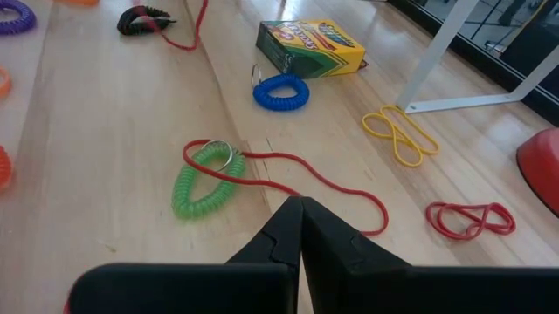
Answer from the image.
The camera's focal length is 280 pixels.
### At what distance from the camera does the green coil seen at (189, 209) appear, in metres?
Estimated at 0.168 metres.

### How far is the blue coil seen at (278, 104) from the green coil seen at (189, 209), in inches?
It's about 4.8 inches.

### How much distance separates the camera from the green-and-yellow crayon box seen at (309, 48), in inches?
11.1 inches.

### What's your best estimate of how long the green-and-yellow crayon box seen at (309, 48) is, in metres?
Roughly 0.113 metres.

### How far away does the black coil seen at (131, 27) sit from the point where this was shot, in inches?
Roughly 10.9 inches.

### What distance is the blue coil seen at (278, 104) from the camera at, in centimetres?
24.6 centimetres or so.

